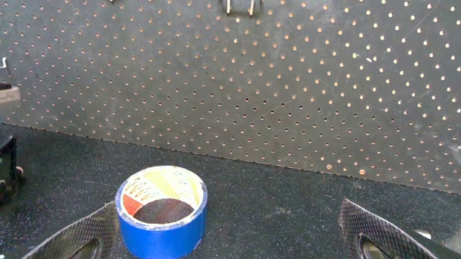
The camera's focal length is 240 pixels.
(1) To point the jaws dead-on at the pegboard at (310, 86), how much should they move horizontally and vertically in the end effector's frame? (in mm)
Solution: right 105; down 24
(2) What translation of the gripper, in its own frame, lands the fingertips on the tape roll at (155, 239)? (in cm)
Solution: left 6.7; down 11.1; forward 6.5
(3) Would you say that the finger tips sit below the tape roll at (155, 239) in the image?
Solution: no
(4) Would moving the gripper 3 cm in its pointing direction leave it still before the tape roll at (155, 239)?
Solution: yes
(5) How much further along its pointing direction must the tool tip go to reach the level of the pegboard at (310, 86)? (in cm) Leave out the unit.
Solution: 23.9
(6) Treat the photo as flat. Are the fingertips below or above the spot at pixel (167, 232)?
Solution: above
